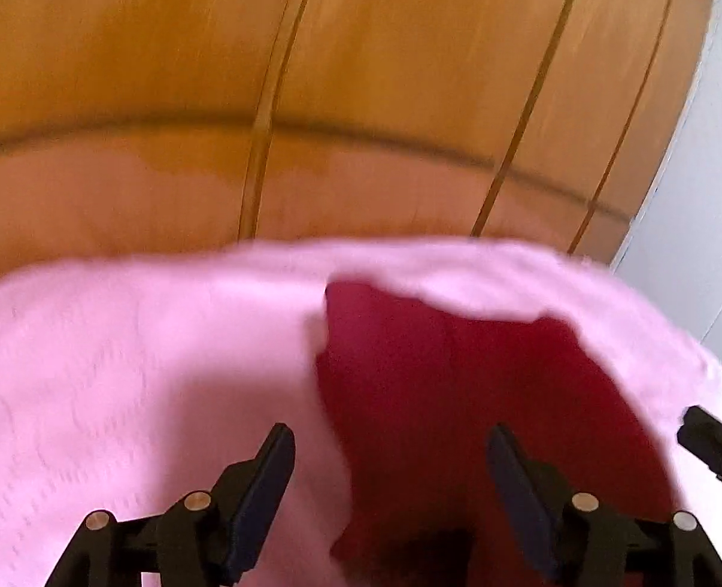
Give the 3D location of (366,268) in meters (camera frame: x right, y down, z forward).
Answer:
(0.005, -0.027, 0.402)

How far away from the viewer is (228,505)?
0.070m

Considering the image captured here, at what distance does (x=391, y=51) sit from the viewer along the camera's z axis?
355mm

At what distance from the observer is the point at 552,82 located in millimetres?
468

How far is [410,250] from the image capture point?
476 mm

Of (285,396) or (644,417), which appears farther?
(644,417)

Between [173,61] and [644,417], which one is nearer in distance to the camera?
[173,61]

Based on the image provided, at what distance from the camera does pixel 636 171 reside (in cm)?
75.9

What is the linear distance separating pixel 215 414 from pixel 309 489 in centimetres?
7.4

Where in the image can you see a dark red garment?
(450, 393)

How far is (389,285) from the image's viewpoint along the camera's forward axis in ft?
1.247

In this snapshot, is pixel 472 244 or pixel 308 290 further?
pixel 472 244

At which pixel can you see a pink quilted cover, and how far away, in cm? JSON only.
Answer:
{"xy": [109, 369], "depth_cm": 21.0}

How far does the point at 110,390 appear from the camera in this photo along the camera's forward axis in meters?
0.196

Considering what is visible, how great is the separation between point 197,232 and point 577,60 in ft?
2.104

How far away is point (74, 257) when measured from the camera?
1.047 feet

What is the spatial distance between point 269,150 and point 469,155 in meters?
0.290

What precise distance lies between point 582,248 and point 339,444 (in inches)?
35.73

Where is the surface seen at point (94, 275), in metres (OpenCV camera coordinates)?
(-0.251, -0.025, 0.281)
